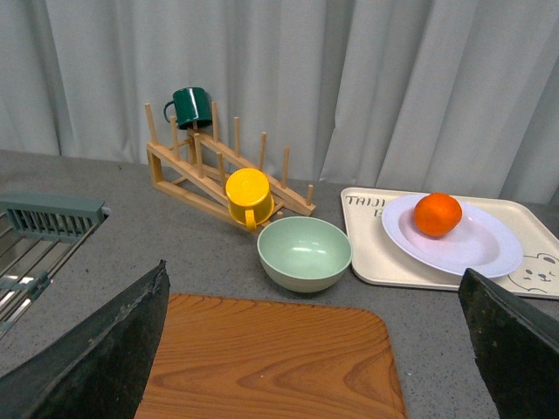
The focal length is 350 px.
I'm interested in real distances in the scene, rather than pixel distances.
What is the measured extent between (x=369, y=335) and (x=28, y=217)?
650 millimetres

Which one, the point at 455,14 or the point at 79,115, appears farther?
the point at 79,115

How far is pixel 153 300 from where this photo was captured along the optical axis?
8.6 centimetres

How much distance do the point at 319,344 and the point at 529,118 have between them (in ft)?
1.982

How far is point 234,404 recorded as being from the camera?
35.0 cm

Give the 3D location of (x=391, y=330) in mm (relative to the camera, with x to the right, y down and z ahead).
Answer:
(145, 149, 448)

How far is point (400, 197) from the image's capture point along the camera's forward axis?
0.686 m

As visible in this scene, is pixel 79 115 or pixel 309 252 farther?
pixel 79 115

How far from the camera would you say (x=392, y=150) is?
711mm

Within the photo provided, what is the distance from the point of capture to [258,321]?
17.22 inches

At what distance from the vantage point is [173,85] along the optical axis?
2.319 ft

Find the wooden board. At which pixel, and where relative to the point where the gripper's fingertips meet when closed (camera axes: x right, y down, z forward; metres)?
[272, 361], offset (-0.017, 0.145, 0.290)

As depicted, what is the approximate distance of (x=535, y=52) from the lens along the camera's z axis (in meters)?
0.595

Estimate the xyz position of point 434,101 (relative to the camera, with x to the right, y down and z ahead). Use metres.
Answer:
(0.291, -0.212, 0.649)

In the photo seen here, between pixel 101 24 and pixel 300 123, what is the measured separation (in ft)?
1.389

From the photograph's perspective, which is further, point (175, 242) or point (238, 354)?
point (175, 242)

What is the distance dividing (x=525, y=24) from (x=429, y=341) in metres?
0.546

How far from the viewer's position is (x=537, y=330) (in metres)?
0.073
